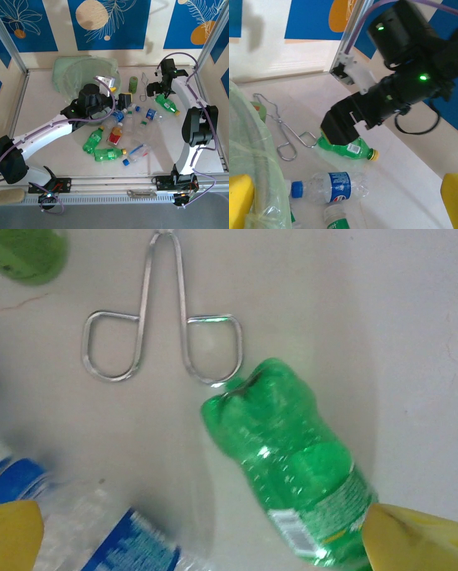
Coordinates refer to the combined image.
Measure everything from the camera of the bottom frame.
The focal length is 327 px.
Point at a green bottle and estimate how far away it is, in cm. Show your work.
Position in the image: (292, 468)
Opposite edges: (267, 513), (351, 454)
Apparent size = √((351 - 267)² + (513 - 454)²) = 103 px
Physical size ≈ 5.6 cm
Depth = focal length × physical size / apparent size = 327 × 5.6 / 103 = 17.8 cm
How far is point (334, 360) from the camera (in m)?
0.220
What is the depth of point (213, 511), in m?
0.225
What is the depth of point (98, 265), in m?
0.215
